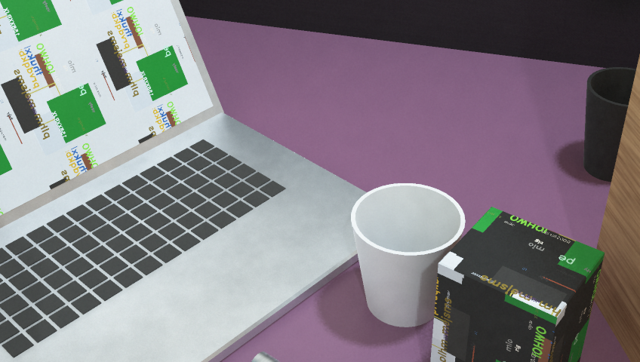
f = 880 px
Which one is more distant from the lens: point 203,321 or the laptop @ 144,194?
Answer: the laptop @ 144,194
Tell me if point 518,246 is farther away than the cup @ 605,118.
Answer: no
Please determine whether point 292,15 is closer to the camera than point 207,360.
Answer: no
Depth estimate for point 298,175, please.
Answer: 77.6 cm
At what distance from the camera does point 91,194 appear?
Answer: 76.0 cm
